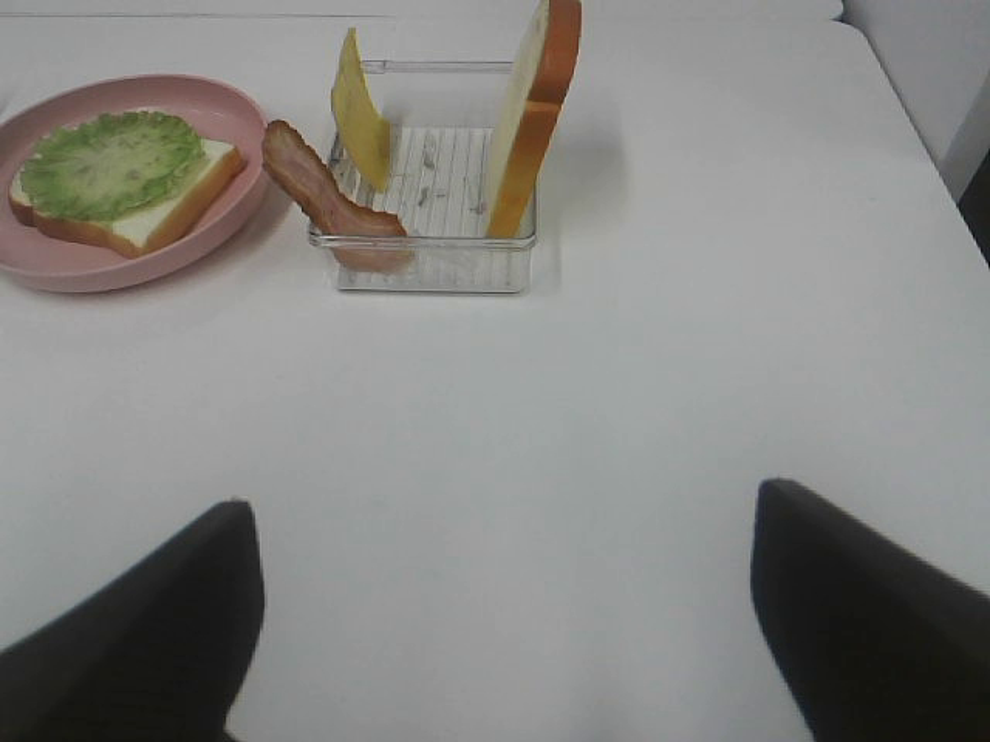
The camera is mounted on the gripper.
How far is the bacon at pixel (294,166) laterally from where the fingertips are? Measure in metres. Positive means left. 0.105
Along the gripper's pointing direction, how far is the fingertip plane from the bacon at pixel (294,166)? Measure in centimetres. 34.0
